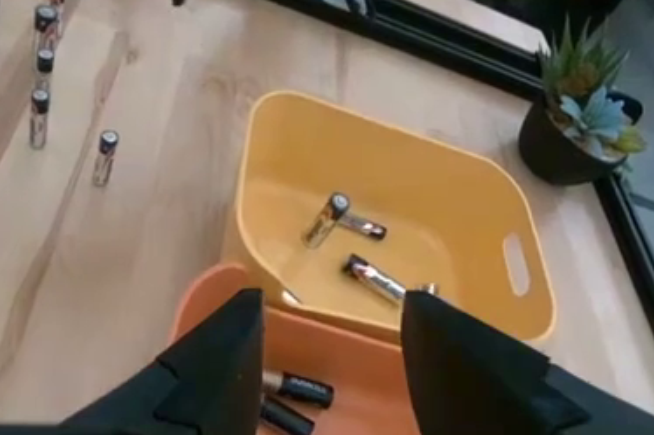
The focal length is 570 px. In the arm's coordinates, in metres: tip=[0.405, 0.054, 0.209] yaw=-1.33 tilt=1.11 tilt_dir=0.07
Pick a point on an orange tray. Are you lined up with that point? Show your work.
Orange tray: at (331, 416)
Going straight down, the gripper lands: below the image
Gap right in the image ≈ 0.089 m
Gap up in the image ≈ 0.067 m
Image right, in the arm's axes = (cos(yaw), sin(yaw)) = (cos(-1.33), sin(-1.33)) = (0.238, -0.971)
Image up, in the arm's axes = (-sin(yaw), cos(yaw)) = (0.971, 0.238)
Move = gap right × image right + gap up × image up = 0.089 × (0.238, -0.971) + 0.067 × (0.971, 0.238) = (0.086, -0.070) m
New position = tip + move = (0.405, 0.054) + (0.086, -0.070) = (0.491, -0.016) m
Length of the move = √(0.086² + (-0.070)²) = 0.111 m
Lined up (within 0.02 m)? 0.111 ≥ 0.02, so no
